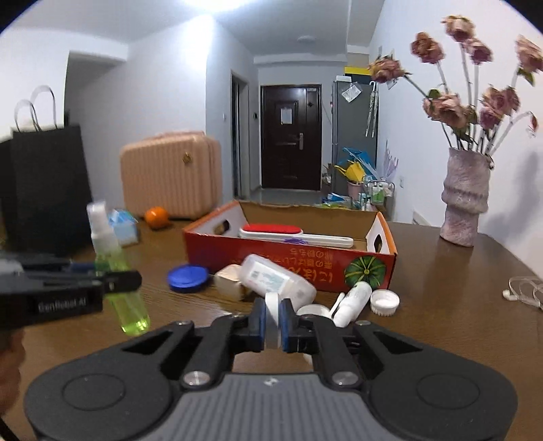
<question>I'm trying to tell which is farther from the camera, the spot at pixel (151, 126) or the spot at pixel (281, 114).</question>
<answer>Farther: the spot at pixel (281, 114)</answer>
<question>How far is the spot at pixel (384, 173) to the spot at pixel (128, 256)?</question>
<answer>That's roughly 2.46 meters.</answer>
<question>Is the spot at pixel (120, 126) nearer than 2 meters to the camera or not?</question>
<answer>no</answer>
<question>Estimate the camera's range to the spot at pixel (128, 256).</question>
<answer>Close to 0.47 meters.</answer>
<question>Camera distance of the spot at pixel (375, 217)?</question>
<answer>It's about 0.51 meters away.</answer>
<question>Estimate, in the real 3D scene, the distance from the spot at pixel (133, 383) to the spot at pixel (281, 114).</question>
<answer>It comes to 5.01 meters.</answer>
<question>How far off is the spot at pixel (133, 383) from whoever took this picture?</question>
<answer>Roughly 0.05 meters from the viewpoint.</answer>
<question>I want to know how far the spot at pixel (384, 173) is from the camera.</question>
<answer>Around 2.32 meters.</answer>
